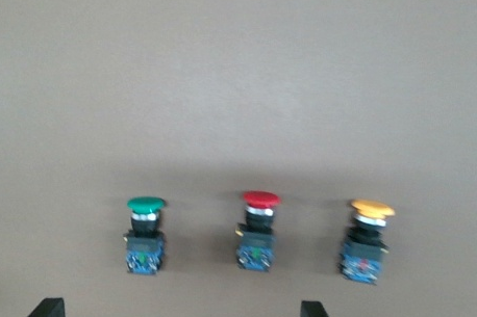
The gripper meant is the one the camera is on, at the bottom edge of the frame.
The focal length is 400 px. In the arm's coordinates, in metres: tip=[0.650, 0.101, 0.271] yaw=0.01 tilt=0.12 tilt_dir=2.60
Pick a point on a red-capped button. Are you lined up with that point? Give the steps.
Red-capped button: at (257, 199)
Where the gripper would land: (227, 205)
Gap right in the image ≈ 0.032 m
Gap up in the image ≈ 0.012 m
Image right, in the arm's axes = (cos(yaw), sin(yaw)) = (cos(0.01), sin(0.01)) = (1.000, 0.010)
Image up, in the arm's axes = (-sin(yaw), cos(yaw)) = (-0.010, 1.000)
Move = gap right × image right + gap up × image up = 0.032 × (1.000, 0.010) + 0.012 × (-0.010, 1.000) = (0.032, 0.012) m
Target = tip + move = (0.650, 0.101) + (0.032, 0.012) = (0.682, 0.113) m
Distance to move = √(0.032² + 0.012²) = 0.034 m
Lined up (within 0.02 m)? 0.034 ≥ 0.02, so no
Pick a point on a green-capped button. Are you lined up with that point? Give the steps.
Green-capped button: at (144, 204)
Where the gripper would land: (227, 205)
Gap right in the image ≈ -0.086 m
Gap up in the image ≈ 0.006 m
Image right, in the arm's axes = (cos(yaw), sin(yaw)) = (cos(0.01), sin(0.01)) = (1.000, 0.010)
Image up, in the arm's axes = (-sin(yaw), cos(yaw)) = (-0.010, 1.000)
Move = gap right × image right + gap up × image up = -0.086 × (1.000, 0.010) + 0.006 × (-0.010, 1.000) = (-0.086, 0.005) m
Target = tip + move = (0.650, 0.101) + (-0.086, 0.005) = (0.564, 0.106) m
Distance to move = √((-0.086)² + 0.005²) = 0.086 m
Lined up (within 0.02 m)? 0.086 ≥ 0.02, so no
